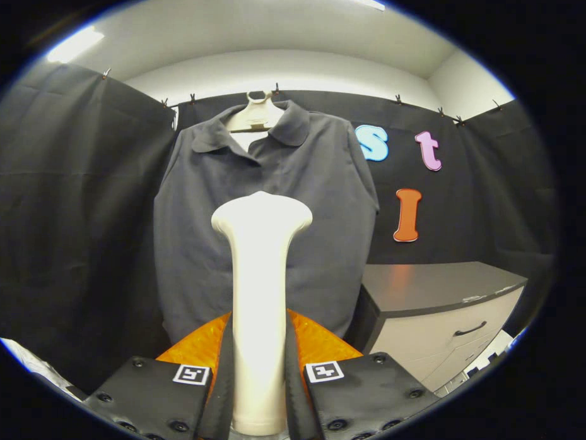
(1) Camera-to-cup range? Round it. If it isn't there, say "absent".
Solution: absent
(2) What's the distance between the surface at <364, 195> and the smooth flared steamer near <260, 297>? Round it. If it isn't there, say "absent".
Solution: 13 in.
